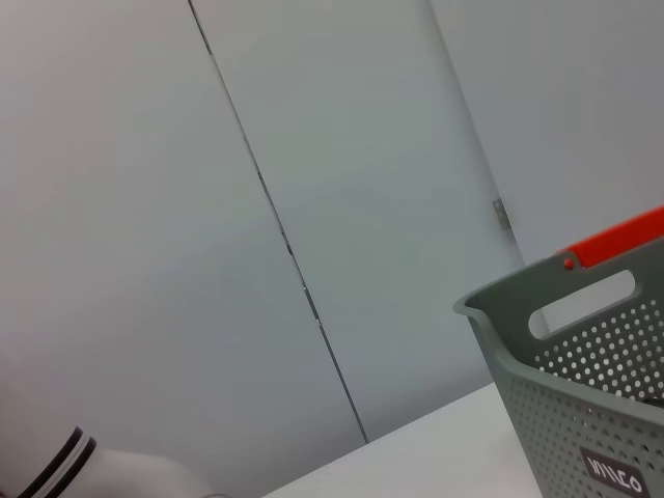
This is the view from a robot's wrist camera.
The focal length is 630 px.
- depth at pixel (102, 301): 84.7 centimetres
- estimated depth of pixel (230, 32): 83.8 centimetres
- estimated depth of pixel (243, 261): 85.8 centimetres
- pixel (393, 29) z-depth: 85.2 centimetres
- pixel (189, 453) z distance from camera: 87.2 centimetres
